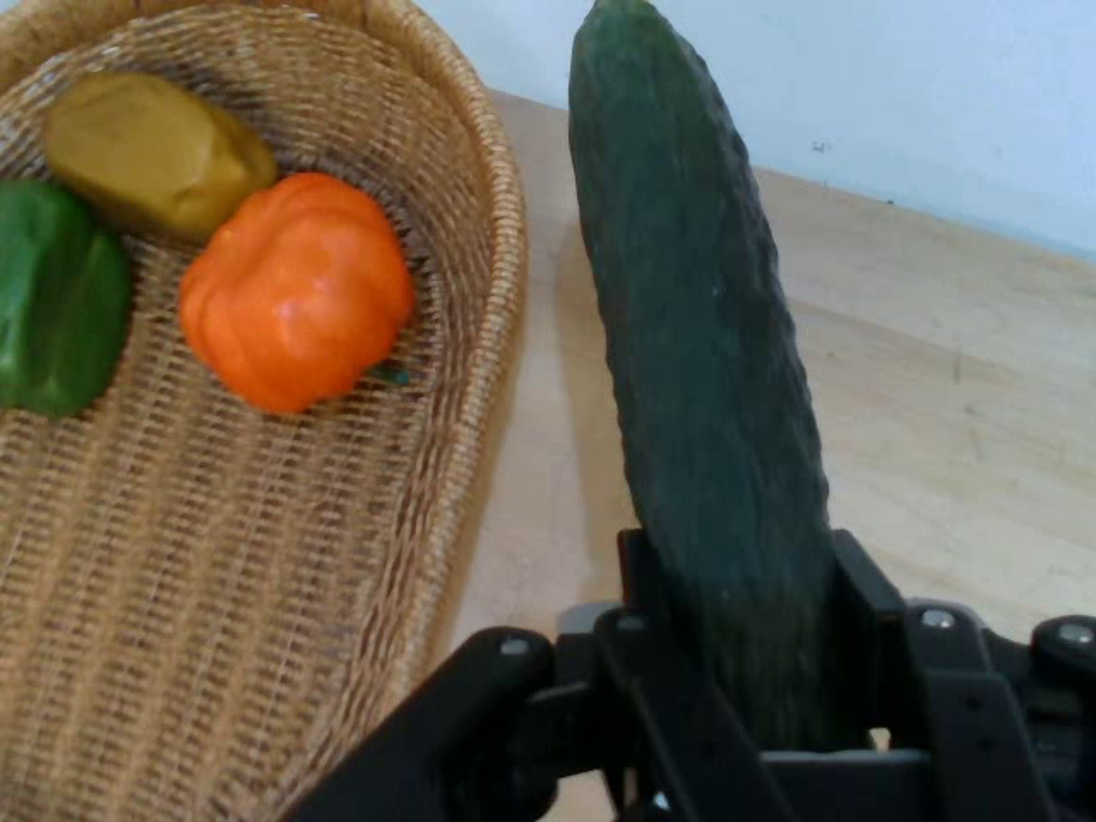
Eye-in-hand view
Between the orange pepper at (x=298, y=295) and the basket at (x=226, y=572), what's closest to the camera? the orange pepper
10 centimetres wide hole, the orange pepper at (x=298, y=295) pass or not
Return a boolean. true
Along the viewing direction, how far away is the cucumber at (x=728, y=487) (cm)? 16.0 centimetres
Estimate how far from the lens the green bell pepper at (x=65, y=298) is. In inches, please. 15.0 inches
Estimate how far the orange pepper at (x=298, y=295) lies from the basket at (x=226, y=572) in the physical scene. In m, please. 0.114 metres
